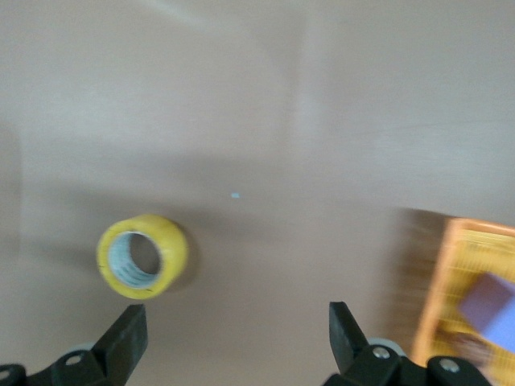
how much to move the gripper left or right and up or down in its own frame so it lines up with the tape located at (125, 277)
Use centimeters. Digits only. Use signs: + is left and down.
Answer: +17.2, +8.7
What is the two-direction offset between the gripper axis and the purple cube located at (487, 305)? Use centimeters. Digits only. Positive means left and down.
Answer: -27.3, +9.0
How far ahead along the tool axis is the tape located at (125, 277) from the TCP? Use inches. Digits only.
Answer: 10.2
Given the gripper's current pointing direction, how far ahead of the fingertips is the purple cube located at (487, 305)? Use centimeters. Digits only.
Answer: 17.7
